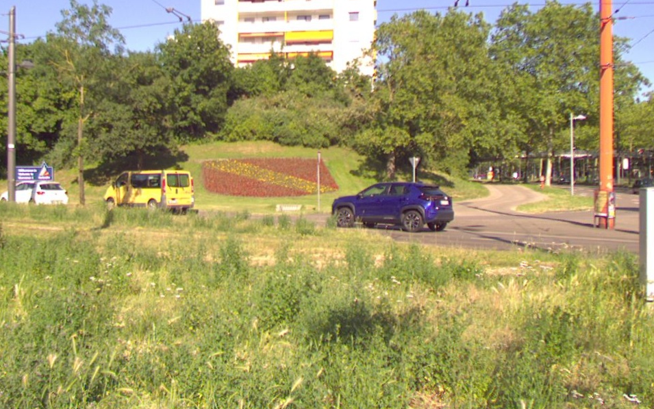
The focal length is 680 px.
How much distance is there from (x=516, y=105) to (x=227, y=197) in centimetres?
4038

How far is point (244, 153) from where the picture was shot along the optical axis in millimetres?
51993

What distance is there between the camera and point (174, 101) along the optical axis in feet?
167

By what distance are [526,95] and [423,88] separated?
107ft

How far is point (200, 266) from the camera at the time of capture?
8556mm

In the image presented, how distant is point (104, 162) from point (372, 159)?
20.6 metres

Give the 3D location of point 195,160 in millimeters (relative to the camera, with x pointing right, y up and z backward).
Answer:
(-9867, 3197, -50390)

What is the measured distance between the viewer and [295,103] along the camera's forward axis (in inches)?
2226

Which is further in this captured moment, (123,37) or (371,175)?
(371,175)

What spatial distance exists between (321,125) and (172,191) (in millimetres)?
26426

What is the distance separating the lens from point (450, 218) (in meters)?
21.2

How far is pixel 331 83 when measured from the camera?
64790mm

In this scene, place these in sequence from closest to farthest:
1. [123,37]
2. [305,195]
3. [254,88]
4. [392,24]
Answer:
1. [123,37]
2. [305,195]
3. [392,24]
4. [254,88]

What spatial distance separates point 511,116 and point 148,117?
43.6 m

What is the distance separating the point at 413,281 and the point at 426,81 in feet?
121

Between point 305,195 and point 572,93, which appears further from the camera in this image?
point 572,93

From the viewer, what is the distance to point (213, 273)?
8507 mm

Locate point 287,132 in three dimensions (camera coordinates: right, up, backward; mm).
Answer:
(-3133, 5439, -52820)

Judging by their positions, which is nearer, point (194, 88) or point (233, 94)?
point (194, 88)

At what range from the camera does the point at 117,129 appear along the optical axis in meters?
41.4

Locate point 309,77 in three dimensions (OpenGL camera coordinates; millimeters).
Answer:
(-1717, 11356, -62374)

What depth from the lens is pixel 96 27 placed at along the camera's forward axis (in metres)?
23.3

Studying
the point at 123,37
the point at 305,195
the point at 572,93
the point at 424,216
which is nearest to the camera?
the point at 424,216
